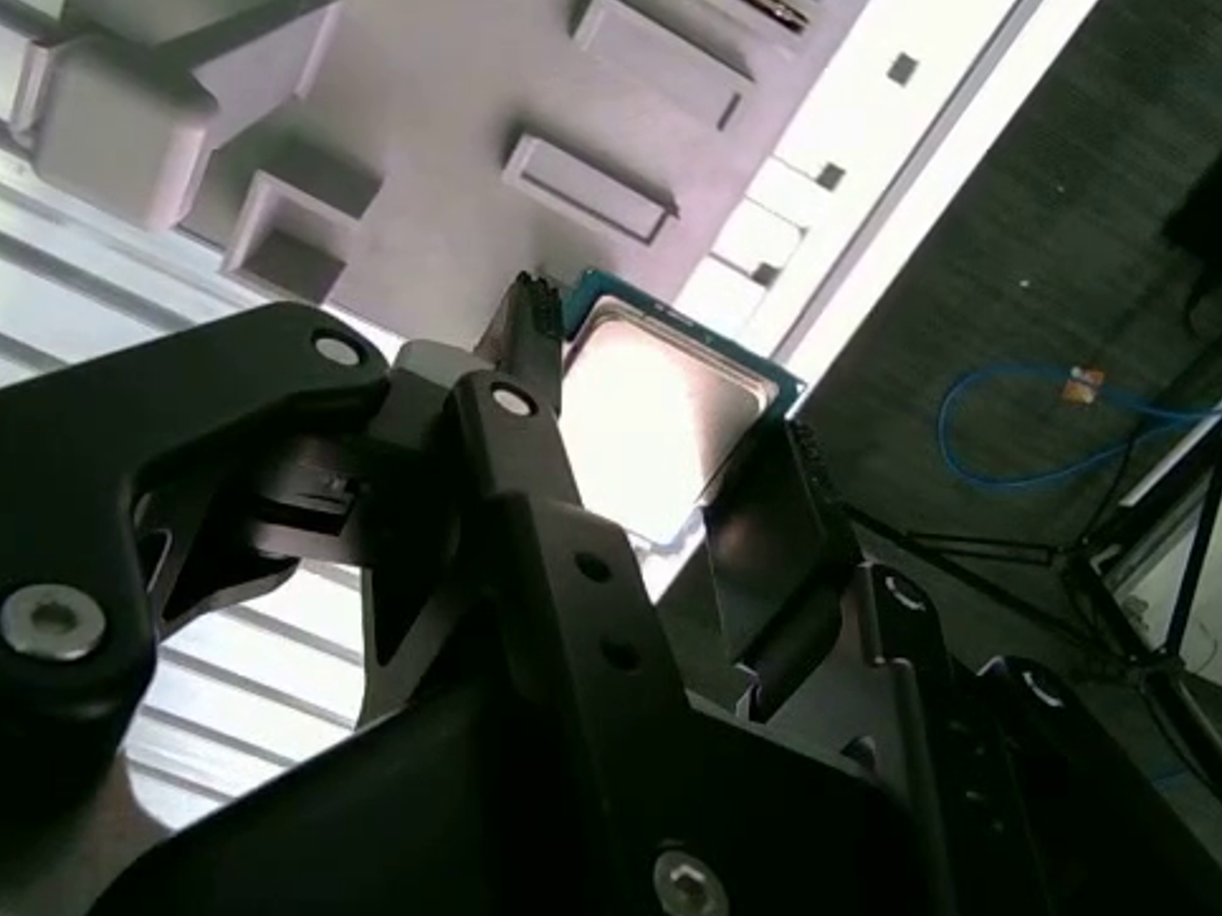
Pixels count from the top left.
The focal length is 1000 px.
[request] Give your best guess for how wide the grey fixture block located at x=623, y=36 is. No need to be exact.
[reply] It's about 17 millimeters across.
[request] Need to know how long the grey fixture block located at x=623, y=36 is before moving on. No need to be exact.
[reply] Approximately 56 millimeters.
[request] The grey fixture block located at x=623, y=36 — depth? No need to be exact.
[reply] That's 301 millimeters.
